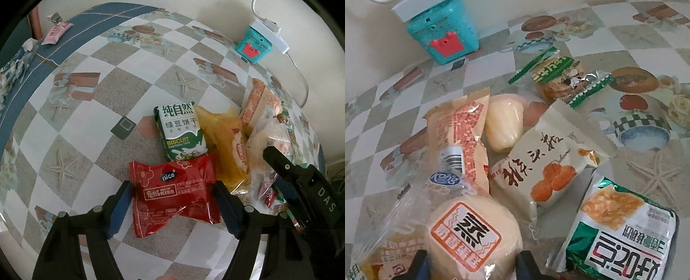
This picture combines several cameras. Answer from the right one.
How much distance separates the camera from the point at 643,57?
217 millimetres

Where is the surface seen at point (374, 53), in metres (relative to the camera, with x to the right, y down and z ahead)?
(-0.255, -0.184, 0.359)

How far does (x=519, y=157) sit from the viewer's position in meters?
0.164

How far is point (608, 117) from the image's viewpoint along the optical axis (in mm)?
185

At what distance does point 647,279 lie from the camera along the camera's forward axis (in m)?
0.089

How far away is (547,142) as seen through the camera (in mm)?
167

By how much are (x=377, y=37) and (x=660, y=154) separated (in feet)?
1.458

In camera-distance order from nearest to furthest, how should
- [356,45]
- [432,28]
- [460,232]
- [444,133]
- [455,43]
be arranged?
[460,232], [444,133], [432,28], [455,43], [356,45]

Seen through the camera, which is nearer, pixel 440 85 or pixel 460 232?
pixel 460 232

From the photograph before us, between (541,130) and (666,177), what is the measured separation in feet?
0.333

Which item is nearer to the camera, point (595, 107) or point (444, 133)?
point (444, 133)

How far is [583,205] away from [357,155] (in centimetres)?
31.4

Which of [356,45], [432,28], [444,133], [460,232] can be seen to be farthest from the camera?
[356,45]

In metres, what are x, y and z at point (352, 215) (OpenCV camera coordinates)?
(-0.198, 0.083, 0.215)

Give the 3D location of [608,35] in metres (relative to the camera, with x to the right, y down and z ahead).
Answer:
(0.118, -0.137, 0.255)

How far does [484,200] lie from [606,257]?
7.1 centimetres

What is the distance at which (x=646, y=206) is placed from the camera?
0.112m

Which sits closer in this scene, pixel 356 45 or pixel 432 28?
pixel 432 28

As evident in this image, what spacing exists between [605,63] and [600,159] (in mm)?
127

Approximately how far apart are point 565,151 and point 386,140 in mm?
234

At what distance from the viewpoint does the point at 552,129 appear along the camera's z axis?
0.175 meters

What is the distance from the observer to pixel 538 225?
14.9 cm

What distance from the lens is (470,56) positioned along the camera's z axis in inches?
12.62
